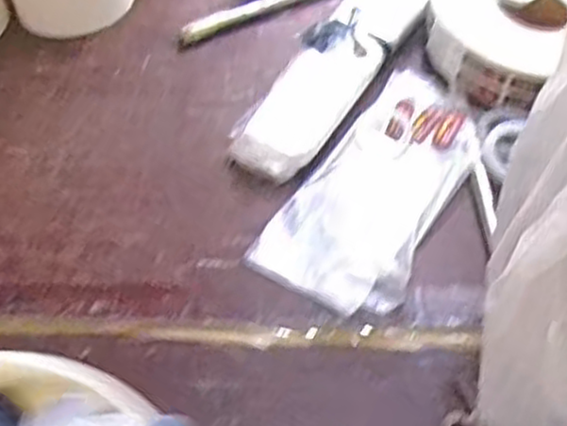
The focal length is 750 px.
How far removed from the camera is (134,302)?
60.9 centimetres

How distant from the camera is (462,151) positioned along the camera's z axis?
0.685m

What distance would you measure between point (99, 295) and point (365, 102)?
0.305 metres

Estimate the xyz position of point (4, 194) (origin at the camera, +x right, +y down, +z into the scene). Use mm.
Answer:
(-251, -18, 680)

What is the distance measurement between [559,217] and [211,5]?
0.528 meters

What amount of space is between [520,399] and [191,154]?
1.273 feet

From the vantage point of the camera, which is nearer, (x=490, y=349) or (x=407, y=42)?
(x=490, y=349)

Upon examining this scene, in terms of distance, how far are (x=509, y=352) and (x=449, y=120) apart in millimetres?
332

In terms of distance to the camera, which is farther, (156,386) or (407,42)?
(407,42)

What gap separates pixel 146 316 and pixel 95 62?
1.012 feet

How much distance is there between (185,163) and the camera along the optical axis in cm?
69.2

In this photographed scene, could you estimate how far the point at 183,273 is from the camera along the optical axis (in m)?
0.625

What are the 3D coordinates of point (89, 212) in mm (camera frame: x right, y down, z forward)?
(-170, -2, 661)

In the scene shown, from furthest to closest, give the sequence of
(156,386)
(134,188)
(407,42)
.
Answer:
(407,42), (134,188), (156,386)

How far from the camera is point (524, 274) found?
41.2cm

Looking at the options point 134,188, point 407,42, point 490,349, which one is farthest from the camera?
point 407,42

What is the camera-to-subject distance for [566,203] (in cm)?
40.6

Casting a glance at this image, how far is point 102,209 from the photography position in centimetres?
66.4

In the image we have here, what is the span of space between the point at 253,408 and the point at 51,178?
11.30 inches

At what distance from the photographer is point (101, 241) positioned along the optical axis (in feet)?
2.113

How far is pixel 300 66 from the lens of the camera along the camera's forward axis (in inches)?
28.04

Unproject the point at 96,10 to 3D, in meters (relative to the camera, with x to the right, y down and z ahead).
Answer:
(-0.202, -0.219, 0.802)

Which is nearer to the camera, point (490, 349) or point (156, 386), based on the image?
point (490, 349)
